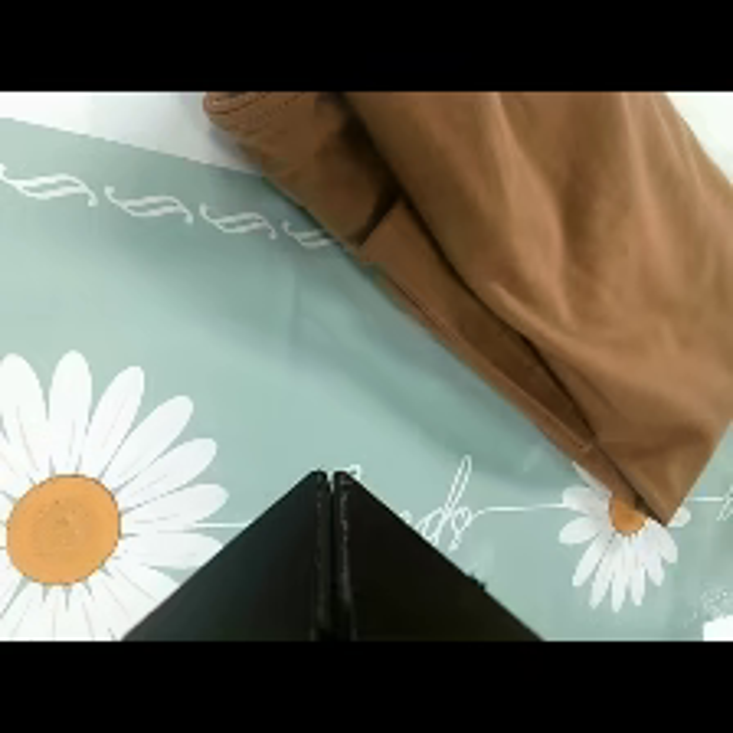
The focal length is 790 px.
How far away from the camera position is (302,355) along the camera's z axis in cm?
31.3

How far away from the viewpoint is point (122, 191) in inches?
10.55

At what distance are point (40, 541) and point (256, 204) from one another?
5.61 inches

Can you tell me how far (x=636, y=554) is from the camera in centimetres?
44.3

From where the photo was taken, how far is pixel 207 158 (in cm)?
28.4

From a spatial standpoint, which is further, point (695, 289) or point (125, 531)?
point (695, 289)

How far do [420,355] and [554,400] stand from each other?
8.4 centimetres

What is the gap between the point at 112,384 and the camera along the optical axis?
10.63 inches

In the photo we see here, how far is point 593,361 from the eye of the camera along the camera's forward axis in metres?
0.36

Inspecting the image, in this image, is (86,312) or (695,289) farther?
(695,289)

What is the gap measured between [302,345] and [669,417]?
0.672ft

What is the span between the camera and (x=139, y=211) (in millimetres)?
272

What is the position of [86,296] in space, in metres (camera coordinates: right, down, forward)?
(-0.085, -0.028, 0.263)

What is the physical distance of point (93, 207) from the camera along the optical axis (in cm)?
26.3

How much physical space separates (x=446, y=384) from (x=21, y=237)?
0.621 feet

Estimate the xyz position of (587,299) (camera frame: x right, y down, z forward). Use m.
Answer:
(0.113, -0.037, 0.361)

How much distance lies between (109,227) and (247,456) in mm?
98

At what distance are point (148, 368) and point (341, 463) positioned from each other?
9.2 cm

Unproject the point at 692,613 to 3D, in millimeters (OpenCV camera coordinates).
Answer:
(214, 143, 479)

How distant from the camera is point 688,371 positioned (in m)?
0.41
